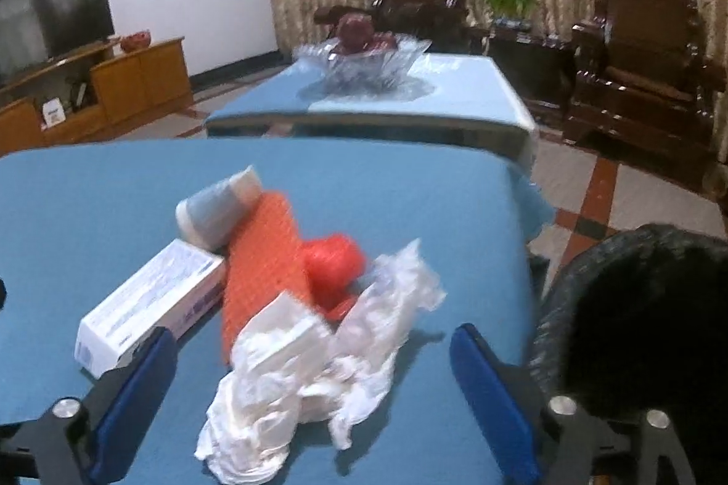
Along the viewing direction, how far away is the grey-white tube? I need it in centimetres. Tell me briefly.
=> Estimated at 28.5 cm.
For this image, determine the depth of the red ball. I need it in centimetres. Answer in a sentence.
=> The depth is 23.5 cm.
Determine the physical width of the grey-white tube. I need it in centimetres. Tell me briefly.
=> About 4.1 cm, judging by the image.
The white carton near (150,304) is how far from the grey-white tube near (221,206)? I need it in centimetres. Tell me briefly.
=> Somewhere around 9.4 cm.
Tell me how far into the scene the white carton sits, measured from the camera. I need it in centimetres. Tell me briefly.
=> About 23.1 cm from the camera.
